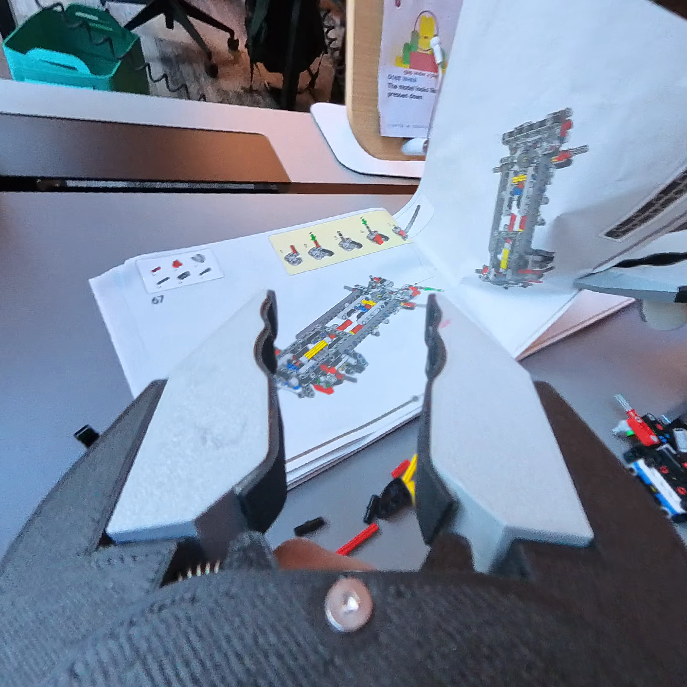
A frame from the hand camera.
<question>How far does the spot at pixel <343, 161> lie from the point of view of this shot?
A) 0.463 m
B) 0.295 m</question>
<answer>A) 0.463 m</answer>
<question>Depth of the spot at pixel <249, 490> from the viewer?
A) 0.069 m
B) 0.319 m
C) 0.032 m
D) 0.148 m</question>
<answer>A) 0.069 m</answer>
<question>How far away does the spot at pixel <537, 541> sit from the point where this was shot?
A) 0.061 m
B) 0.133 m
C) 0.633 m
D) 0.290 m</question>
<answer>A) 0.061 m</answer>
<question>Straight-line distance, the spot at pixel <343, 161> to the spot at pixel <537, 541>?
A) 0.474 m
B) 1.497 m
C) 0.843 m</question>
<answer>A) 0.474 m</answer>
